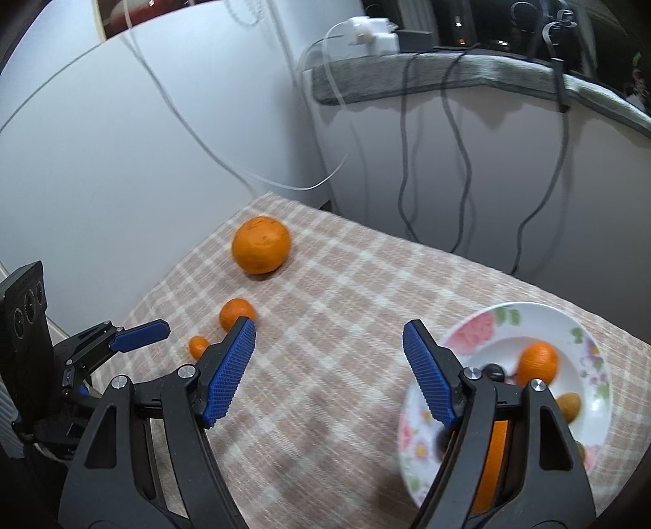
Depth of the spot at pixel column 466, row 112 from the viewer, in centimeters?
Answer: 26.9 cm.
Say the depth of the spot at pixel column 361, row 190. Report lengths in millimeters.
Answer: The camera is 531 mm from the spot at pixel column 361, row 190.
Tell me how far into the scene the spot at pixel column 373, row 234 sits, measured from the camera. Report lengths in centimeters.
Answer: I'd say 29.8 cm.
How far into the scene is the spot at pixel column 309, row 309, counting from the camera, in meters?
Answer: Around 0.245 m.
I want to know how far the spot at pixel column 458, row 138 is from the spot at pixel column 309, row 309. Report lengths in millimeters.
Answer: It comes to 320 mm.
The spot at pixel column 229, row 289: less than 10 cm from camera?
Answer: nope
